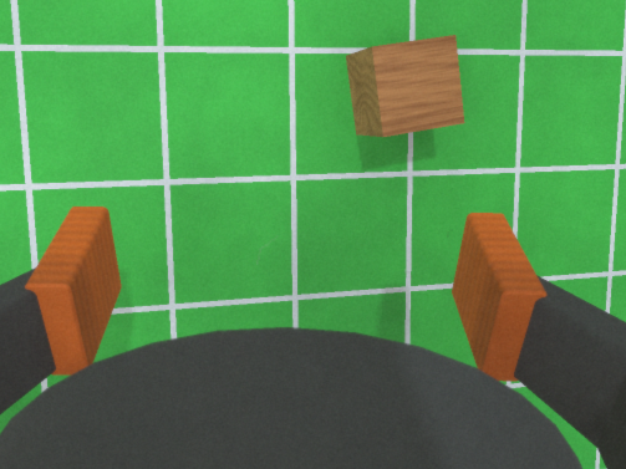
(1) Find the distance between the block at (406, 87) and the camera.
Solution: 7.0 in
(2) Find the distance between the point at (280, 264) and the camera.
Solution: 8.1 in
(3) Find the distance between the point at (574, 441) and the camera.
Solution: 9.8 in
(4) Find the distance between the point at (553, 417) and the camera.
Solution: 9.6 in
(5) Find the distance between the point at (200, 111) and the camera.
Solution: 7.5 in
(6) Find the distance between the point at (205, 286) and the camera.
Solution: 7.9 in
